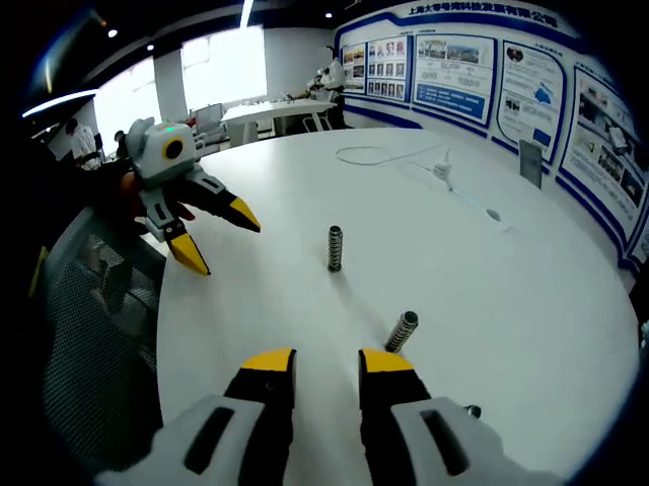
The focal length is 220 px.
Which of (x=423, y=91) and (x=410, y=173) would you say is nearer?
(x=410, y=173)

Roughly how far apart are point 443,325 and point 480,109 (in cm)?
231.8

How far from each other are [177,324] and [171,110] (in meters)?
4.422

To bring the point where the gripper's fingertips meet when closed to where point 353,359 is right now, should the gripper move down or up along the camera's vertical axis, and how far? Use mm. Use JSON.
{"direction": "down", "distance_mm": 38}

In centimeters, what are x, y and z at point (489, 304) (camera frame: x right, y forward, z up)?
(19.7, 20.1, -6.9)

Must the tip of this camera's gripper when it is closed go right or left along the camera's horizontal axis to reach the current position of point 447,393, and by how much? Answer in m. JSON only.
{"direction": "right", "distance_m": 0.104}

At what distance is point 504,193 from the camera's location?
1.393 feet

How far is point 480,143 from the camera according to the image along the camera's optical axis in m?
1.574

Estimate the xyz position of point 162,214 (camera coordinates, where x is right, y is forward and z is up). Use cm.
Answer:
(-17.6, 17.5, 3.6)

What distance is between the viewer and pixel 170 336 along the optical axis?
0.177m

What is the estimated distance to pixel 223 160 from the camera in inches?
22.46

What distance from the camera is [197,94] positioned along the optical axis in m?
2.556

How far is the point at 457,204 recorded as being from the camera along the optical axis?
36.6cm

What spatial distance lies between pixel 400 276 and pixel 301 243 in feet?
0.440

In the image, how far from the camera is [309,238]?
291mm

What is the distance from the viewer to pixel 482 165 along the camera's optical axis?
22.64 inches

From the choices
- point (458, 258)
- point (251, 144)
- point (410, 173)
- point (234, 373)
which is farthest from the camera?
point (251, 144)

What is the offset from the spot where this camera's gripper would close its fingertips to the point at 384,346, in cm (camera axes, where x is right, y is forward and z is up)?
(4.9, 5.4, -3.0)

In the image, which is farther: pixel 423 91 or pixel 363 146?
pixel 423 91

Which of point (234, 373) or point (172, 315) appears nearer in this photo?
point (234, 373)

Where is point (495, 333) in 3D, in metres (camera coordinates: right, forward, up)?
(0.189, 0.172, -0.096)

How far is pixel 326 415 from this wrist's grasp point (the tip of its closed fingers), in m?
0.075

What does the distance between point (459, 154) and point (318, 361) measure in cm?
82.2

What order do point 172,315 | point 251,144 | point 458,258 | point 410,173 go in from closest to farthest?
point 172,315 → point 458,258 → point 410,173 → point 251,144

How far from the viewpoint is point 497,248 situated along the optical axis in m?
0.272

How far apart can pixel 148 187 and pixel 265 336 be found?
8.46 inches

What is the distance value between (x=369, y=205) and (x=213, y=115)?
3101 mm
